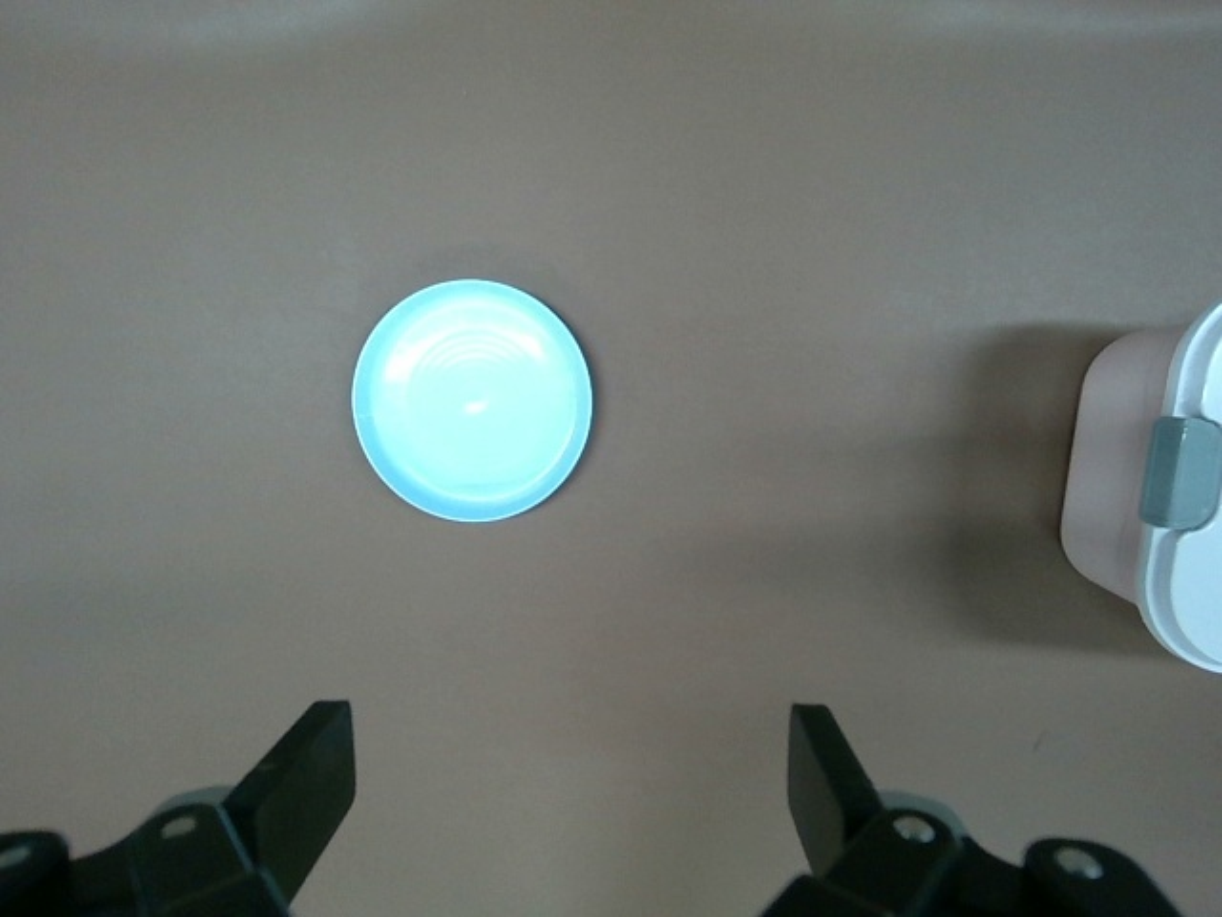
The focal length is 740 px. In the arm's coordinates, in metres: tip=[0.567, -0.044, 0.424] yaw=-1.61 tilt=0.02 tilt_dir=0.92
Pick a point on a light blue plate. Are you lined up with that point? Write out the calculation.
Light blue plate: pixel (472, 400)
Going straight down, the gripper lands at: (615, 504)
Gap right in the image: about -0.109 m
Gap up in the image: about 0.085 m
Image right, in the arm's axes = (cos(yaw), sin(yaw)) = (cos(-1.61), sin(-1.61)) = (-0.039, -0.999)
Image up, in the arm's axes = (-sin(yaw), cos(yaw)) = (0.999, -0.039)
Move = gap right * image right + gap up * image up = -0.109 * (-0.039, -0.999) + 0.085 * (0.999, -0.039) = (0.089, 0.106) m
Target = tip + move = (0.567, -0.044) + (0.089, 0.106) = (0.656, 0.062) m
Distance to move = sqrt(0.089^2 + 0.106^2) = 0.138 m
Lined up (within 0.02 m)? 0.138 >= 0.02, so no
